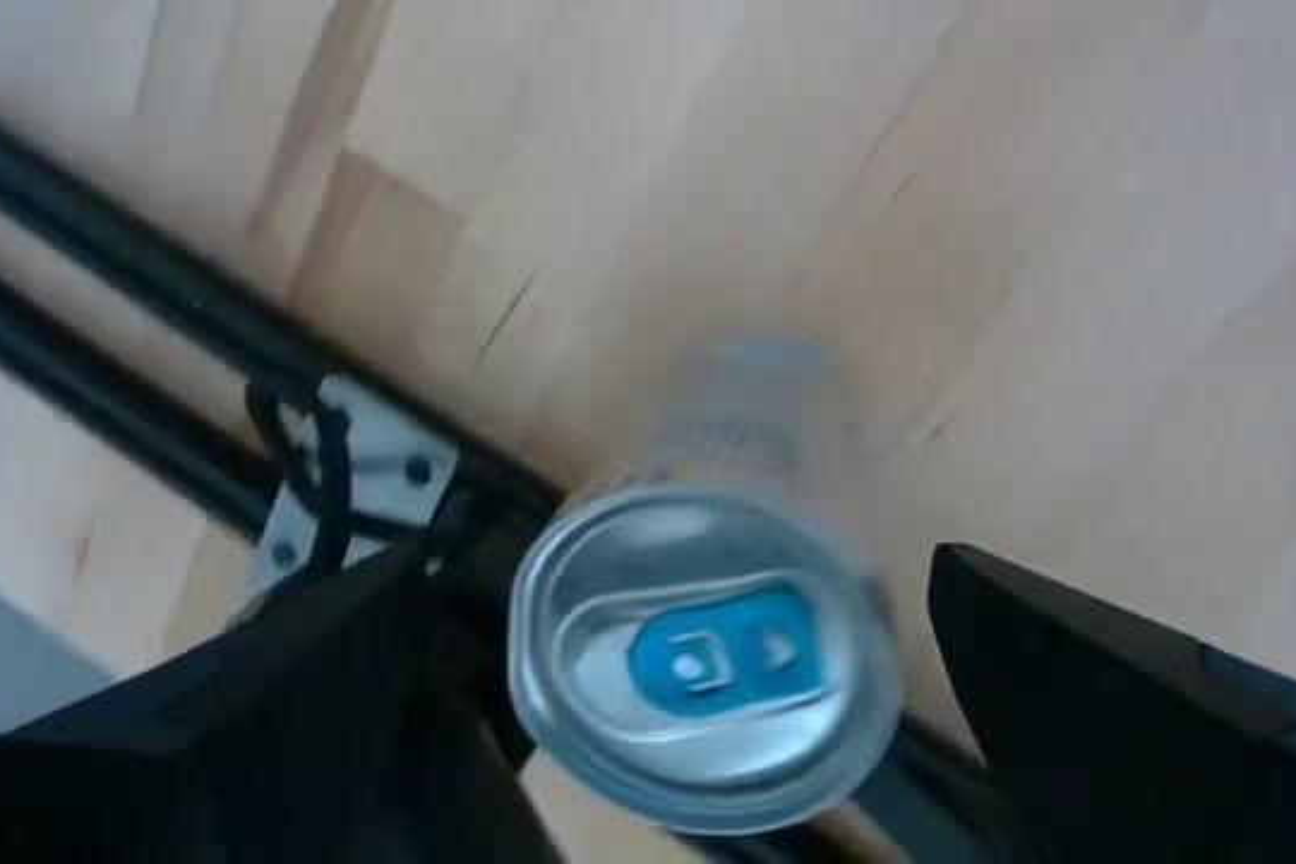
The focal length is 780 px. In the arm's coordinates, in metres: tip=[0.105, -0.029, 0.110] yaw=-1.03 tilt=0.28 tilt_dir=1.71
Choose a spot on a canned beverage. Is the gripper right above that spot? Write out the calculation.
Canned beverage: at (704, 668)
Where the gripper would land: (669, 575)
Error right in the image ~ 0.007 m
Error up in the image ~ -0.009 m
Image right, in the arm's axes = (cos(yaw), sin(yaw)) = (cos(-1.03), sin(-1.03)) = (0.515, -0.857)
Image up, in the arm's axes = (-sin(yaw), cos(yaw)) = (0.857, 0.515)
Move = error right * image right + error up * image up = 0.007 * (0.515, -0.857) + (-0.009) * (0.857, 0.515) = (-0.004, -0.011) m
Target = tip + move = (0.105, -0.029) + (-0.004, -0.011) = (0.101, -0.040) m
Distance to move = sqrt((-0.004)**2 + (-0.011)**2) = 0.012 m
Lined up (within 0.02 m)? 0.012 < 0.02, so yes
